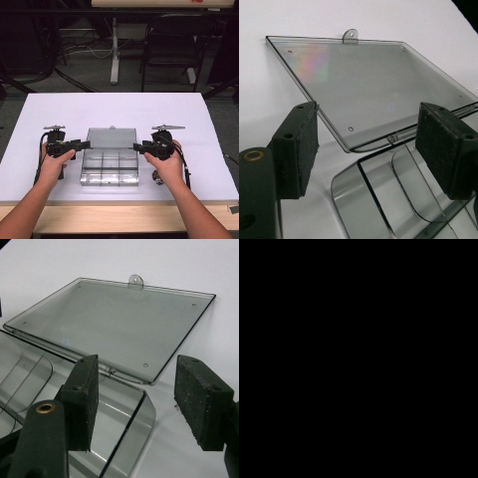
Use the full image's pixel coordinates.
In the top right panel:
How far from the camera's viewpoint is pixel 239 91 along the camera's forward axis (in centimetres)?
14.4

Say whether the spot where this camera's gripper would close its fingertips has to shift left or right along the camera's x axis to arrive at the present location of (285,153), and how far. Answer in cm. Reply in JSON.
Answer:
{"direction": "left", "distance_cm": 3.2}

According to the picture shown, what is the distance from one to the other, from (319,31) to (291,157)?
17.6cm

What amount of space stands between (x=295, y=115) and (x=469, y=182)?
0.067 m

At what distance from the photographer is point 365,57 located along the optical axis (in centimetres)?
23.0

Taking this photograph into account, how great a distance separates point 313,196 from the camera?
137mm

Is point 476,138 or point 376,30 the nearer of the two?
point 476,138

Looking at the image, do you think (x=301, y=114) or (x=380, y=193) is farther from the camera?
(x=380, y=193)

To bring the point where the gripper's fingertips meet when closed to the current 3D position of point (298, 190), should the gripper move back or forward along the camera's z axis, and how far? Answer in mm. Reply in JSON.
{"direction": "back", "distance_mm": 35}

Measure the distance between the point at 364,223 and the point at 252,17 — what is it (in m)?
0.182

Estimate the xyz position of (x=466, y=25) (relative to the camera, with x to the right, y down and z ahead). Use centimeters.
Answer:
(24.5, -21.3, 49.2)

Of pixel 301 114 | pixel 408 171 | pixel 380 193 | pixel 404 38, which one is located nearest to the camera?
pixel 301 114

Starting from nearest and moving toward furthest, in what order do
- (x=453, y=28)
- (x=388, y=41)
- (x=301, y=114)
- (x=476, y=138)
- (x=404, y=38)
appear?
(x=476, y=138) < (x=301, y=114) < (x=388, y=41) < (x=404, y=38) < (x=453, y=28)

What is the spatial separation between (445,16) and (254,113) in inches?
17.48

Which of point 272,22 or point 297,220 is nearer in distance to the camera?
point 297,220

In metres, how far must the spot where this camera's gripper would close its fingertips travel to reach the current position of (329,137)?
0.060

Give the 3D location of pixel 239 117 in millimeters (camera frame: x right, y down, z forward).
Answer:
(-76, -1, 136)

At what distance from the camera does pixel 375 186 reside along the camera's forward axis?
6.36 inches

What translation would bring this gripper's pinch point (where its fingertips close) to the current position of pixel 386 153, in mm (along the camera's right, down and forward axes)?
(16, 27, 69)

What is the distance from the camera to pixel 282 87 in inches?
6.39

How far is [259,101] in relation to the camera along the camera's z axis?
14.8 cm

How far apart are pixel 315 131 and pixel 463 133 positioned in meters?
0.062

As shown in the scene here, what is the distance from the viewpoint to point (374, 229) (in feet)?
0.367

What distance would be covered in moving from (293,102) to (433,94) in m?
0.140

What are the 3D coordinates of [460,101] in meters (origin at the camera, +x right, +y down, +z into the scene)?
(0.102, -0.018, 0.219)

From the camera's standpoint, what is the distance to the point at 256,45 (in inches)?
6.64

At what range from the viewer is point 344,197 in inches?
5.05
